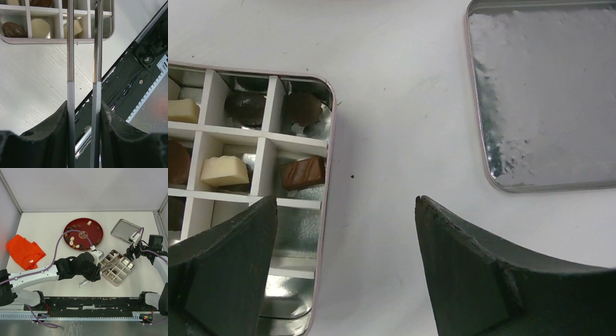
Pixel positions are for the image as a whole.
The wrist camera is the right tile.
Set the gripper width for the chocolate at (225, 171): how wide is it? Measure in mm. Roughly is fine. Leave out the unit. -> 21
What is the depth value of the chocolate at (225, 171)? Measure in mm. Roughly is fine. Leave out the unit. -> 212
